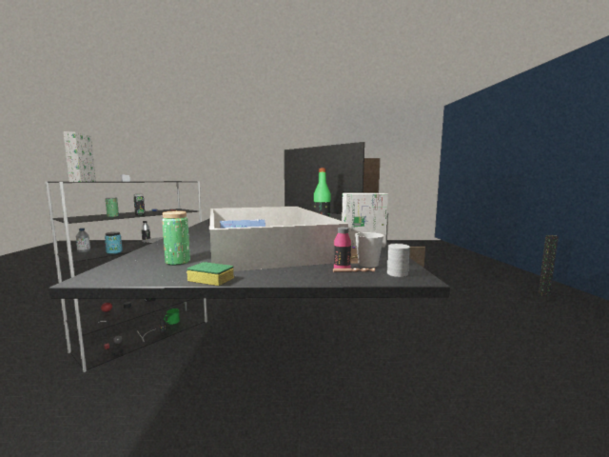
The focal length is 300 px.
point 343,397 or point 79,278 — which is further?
point 343,397

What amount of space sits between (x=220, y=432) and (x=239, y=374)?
0.414m

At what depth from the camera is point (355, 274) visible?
2.653 ft

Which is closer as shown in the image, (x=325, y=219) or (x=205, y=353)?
(x=325, y=219)

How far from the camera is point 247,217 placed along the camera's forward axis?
140.8 centimetres

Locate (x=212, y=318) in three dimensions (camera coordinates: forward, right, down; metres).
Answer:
(2.503, -0.762, 0.747)

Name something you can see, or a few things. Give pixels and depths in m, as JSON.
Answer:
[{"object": "jar", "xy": [176, 238], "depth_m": 0.874}, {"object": "sponge", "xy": [210, 273], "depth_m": 0.722}, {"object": "cylinder", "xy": [398, 260], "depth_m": 0.782}, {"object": "bottle", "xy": [343, 249], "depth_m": 0.827}]

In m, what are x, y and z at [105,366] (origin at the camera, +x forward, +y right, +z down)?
(1.863, -1.232, 0.850)

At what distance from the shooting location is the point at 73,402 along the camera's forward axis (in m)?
1.561

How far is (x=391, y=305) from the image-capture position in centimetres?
277.7

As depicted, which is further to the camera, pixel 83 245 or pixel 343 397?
pixel 83 245

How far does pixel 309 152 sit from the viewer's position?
1.641 m

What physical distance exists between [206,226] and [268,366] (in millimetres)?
947

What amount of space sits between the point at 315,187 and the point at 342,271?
0.851 m

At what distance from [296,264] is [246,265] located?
14.3 cm

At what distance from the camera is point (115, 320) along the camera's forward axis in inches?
77.48

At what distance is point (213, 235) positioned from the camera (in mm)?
802

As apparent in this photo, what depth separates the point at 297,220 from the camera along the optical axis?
143.0 centimetres
